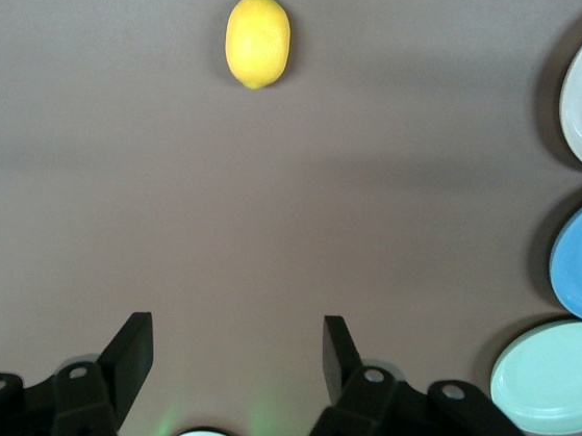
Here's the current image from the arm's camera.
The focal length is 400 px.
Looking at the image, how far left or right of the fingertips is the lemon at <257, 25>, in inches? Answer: right 0.2 inches
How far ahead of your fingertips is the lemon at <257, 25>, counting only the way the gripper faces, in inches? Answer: 8.7 inches
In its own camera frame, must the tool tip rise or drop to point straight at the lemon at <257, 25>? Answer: up
